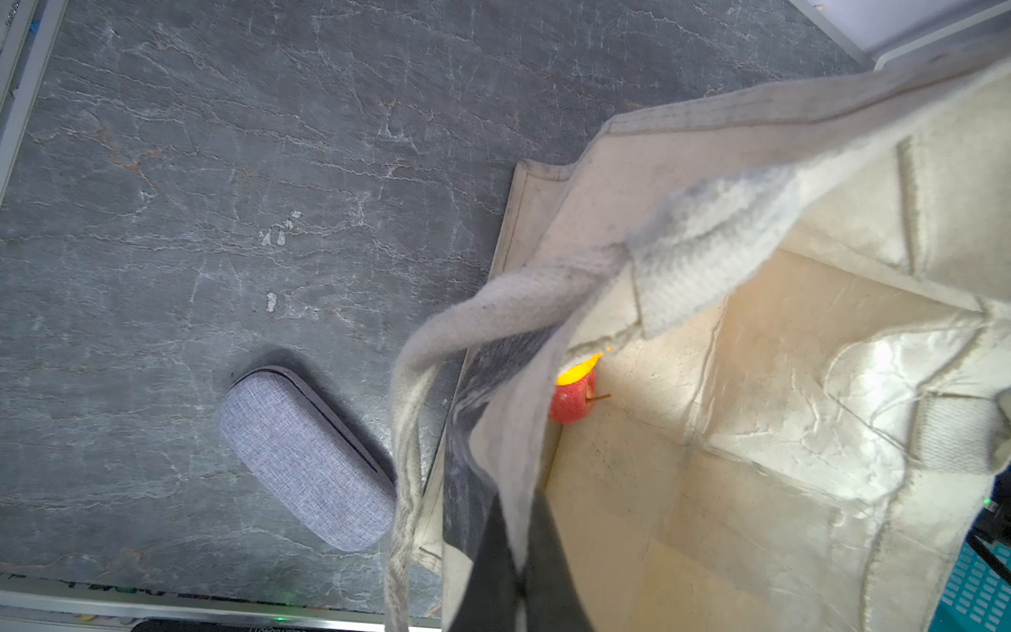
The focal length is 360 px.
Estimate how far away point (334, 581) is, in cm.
32.8
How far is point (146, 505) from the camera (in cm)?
27.2
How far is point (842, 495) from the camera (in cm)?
24.6
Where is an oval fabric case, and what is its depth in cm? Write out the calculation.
Pixel: (286, 433)
Edge pixels: (236, 382), (380, 536)
Size in pixels = sqrt((380 - 236)**2 + (536 - 382)**2) = 211 px
Actual size ~ 15.9 cm
Distance from the camera = focal length * actual size / size in pixels = 360 * 15.9 / 211 = 27.1 cm
